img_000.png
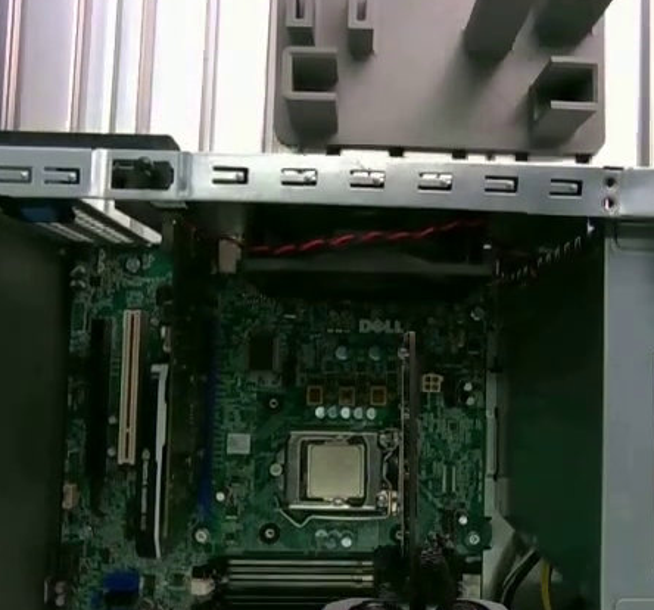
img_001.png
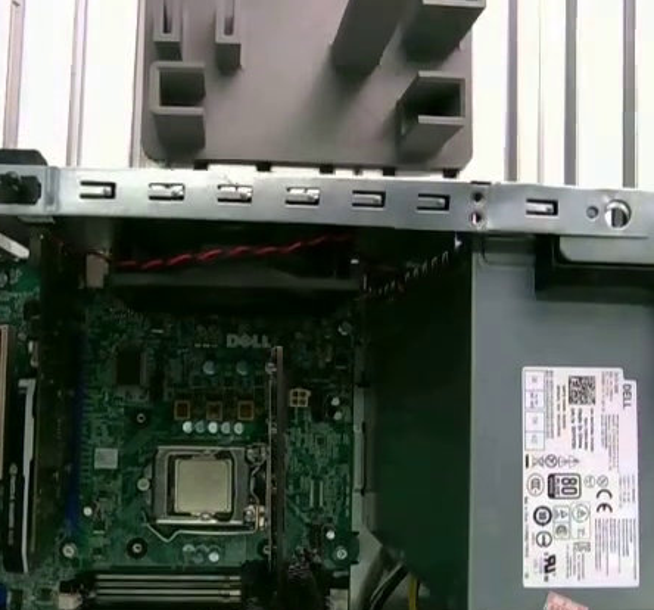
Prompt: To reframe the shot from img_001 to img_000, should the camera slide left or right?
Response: left

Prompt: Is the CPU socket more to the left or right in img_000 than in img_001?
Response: right

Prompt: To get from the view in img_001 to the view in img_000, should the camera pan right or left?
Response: left

